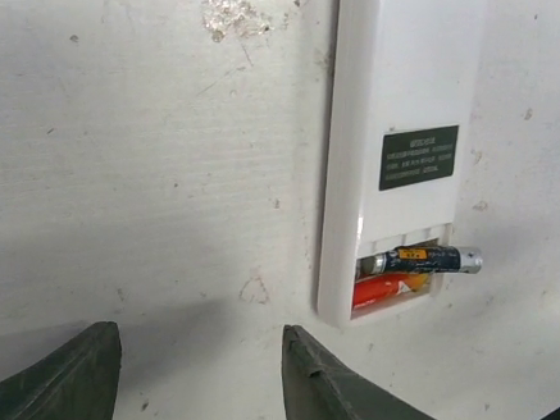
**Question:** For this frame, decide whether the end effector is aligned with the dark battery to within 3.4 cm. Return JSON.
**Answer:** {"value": false}

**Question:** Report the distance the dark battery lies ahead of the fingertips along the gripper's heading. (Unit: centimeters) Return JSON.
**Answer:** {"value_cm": 4.3}

